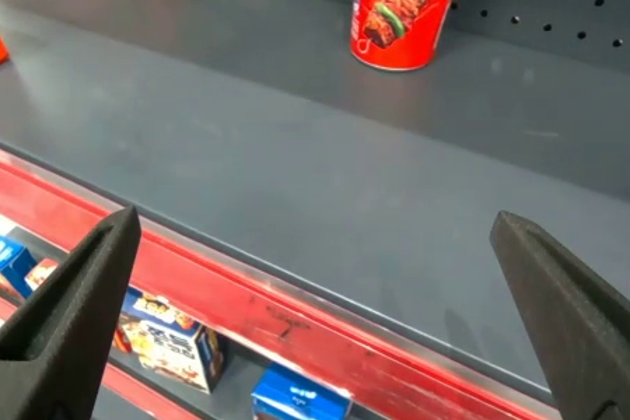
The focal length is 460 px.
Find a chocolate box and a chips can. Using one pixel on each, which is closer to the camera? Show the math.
Chocolate box: at (303, 410), depth ≈ 48.6 cm
Chips can: at (398, 11), depth ≈ 34.4 cm
Depths: 34.4 < 48.6
Answer: chips can
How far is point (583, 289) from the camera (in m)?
0.094
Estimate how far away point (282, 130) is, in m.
0.334
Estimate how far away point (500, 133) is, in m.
0.346
